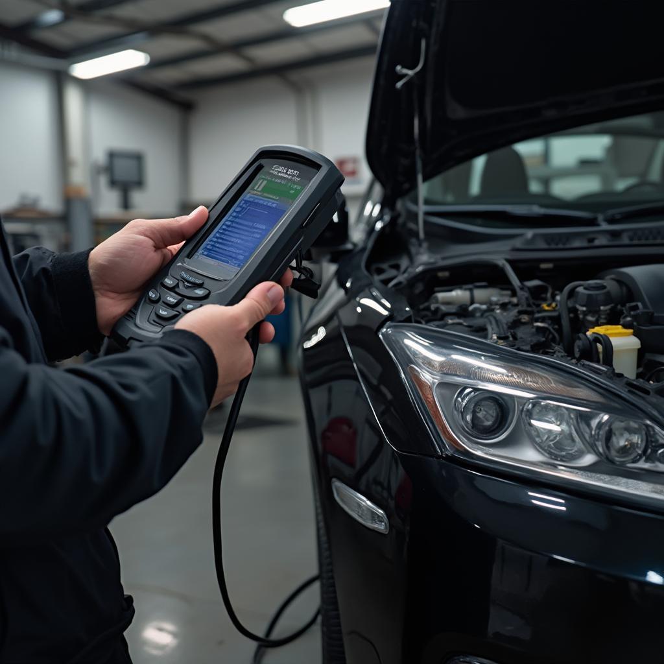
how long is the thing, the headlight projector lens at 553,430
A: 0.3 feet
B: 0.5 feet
A
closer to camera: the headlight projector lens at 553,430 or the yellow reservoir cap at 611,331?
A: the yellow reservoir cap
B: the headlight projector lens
B
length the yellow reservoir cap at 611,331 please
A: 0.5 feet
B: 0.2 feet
B
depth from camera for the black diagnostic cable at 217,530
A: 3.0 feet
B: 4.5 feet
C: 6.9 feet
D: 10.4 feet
B
